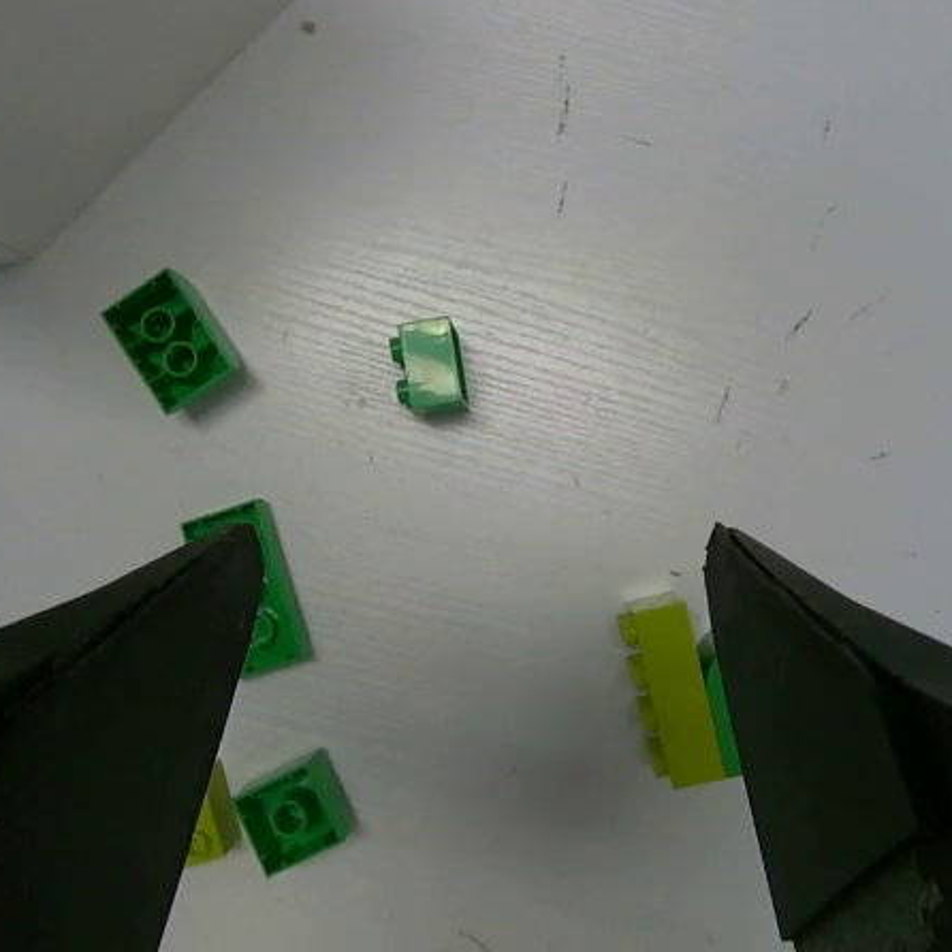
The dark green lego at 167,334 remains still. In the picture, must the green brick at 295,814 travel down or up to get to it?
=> up
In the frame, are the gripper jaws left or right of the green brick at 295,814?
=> right
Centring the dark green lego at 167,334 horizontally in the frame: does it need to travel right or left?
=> right
